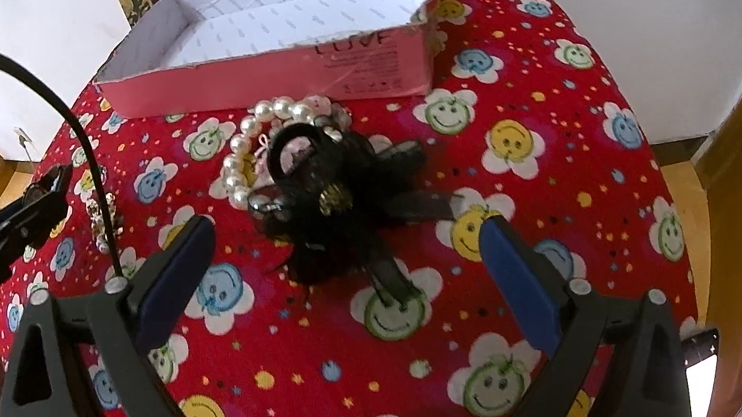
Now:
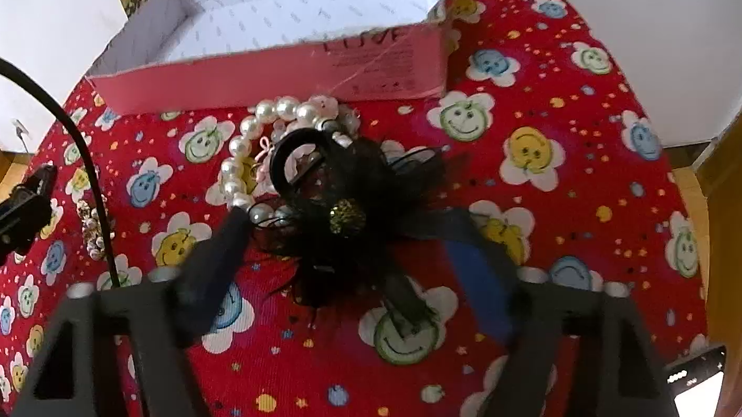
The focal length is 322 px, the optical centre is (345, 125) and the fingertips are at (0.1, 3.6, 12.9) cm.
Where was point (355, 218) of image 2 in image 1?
[343, 201]
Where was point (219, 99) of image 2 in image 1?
[220, 102]
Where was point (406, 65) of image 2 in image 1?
[392, 65]
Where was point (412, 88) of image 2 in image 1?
[399, 86]
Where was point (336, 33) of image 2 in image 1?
[327, 37]
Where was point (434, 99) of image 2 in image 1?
[420, 97]
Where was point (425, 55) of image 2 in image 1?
[410, 56]
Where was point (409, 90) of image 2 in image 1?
[396, 88]
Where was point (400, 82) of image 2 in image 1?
[387, 81]
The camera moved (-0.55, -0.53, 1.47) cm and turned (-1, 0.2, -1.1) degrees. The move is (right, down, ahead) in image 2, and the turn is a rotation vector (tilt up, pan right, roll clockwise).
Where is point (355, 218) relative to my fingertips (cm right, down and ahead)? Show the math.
Match in image 1: (343, 201)
Lens distortion: small
With the camera's turn undone = (343, 201) rotated by (1, -0.2, 1.1) degrees = (340, 195)
Shift in y = 195 - 218 = -23 px
Pixels from centre = 195 - 125 = 70 px
Depth = (focal length * move down - pixels from centre * move ahead) / shift = (322 * (-0.53) - 70 * 1.47) / (-23) = (-170.66 - 102.9) / (-23) = -273.56 / (-23) = 11.9 cm
Right of the camera = (x - centre x) * depth / focal length = (355 - 345) * 11.9 / 322 = 0.4 cm
Down from the camera = (y - centre y) * depth / focal length = (218 - 125) * 11.9 / 322 = 3.4 cm
From the fingertips = (right, down, depth) - fingertips = (0.4, 3.4, 11.9) - (0.1, 3.6, 12.9) = (0.3, -0.2, -1.0) cm
Would closing now pinch that exact spot? yes
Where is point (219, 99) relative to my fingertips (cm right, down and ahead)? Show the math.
Match in image 1: (220, 102)
Lens distortion: small
With the camera's turn undone = (220, 102) rotated by (1, -0.2, 1.1) degrees = (219, 94)
Shift in y = 94 - 99 = -5 px, too small to triangulate
Depth by eye: about 20.7 cm
Right of the camera: about -8.6 cm
Down from the camera: about -1.8 cm
From the fingertips = (right, down, depth) - fingertips = (-8.6, -1.8, 20.7) - (0.1, 3.6, 12.9) = (-8.7, -5.4, 7.8) cm
Would closing now pinch that exact spot? no
